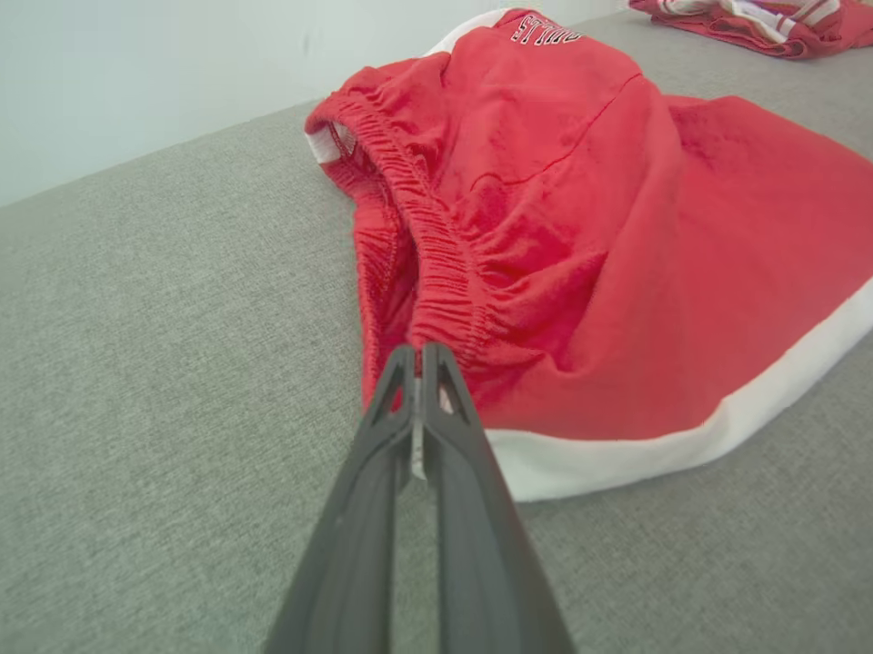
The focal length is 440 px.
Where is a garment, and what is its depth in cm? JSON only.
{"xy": [648, 251], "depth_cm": 16.5}
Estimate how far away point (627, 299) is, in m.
0.157
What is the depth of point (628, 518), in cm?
13.4
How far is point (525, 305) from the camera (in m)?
0.156
